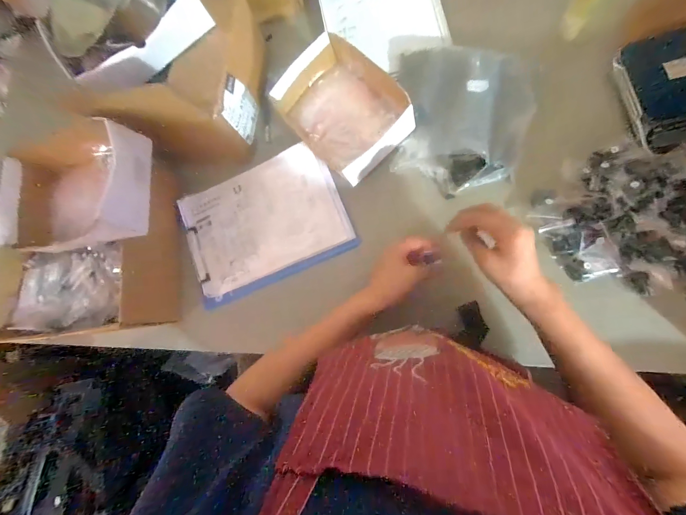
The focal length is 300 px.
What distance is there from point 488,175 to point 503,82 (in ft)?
0.476

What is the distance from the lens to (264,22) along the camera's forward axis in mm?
557

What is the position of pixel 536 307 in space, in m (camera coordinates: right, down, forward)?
(0.225, 0.058, 0.344)

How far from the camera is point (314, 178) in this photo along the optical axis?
1.826ft

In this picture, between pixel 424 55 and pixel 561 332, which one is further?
pixel 424 55

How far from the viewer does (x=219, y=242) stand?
566 millimetres

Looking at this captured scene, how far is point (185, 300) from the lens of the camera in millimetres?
588

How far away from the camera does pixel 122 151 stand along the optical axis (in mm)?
395

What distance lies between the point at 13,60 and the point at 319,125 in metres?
0.942

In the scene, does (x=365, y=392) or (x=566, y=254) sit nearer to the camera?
(x=365, y=392)

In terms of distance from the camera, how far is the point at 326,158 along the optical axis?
1.744 feet

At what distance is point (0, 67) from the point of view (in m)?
0.785

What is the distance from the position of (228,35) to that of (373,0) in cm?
29.4

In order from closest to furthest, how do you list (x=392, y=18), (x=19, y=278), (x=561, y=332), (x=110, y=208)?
1. (x=561, y=332)
2. (x=110, y=208)
3. (x=19, y=278)
4. (x=392, y=18)

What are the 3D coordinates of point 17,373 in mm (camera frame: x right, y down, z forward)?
(-602, 215, 547)

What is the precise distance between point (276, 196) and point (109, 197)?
254 mm

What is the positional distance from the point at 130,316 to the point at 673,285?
2.759 feet

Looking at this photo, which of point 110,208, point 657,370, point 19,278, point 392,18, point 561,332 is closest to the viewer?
point 561,332

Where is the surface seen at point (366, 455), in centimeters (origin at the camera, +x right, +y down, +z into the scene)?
(1.6, 13.3, 19.9)

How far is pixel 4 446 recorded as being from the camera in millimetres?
541

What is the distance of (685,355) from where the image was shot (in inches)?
17.50

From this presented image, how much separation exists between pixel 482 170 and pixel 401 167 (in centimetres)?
13.6

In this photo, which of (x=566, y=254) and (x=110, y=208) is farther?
(x=566, y=254)
